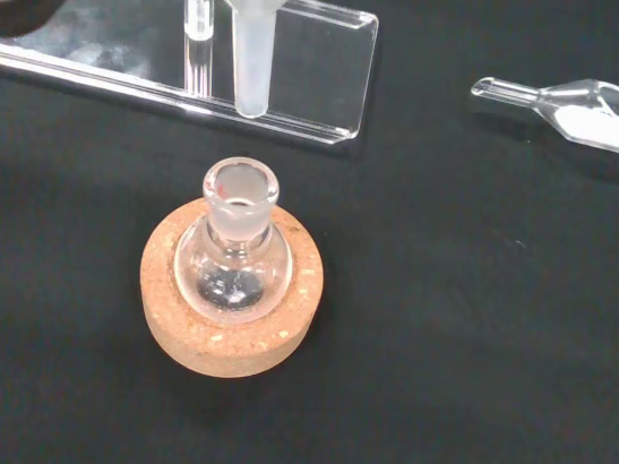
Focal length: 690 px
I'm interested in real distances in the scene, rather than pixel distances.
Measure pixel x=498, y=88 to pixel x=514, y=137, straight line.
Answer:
3.0 centimeters
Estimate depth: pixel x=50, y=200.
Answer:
33.3 centimeters
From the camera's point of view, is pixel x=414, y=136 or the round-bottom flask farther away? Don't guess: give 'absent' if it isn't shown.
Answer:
pixel x=414, y=136
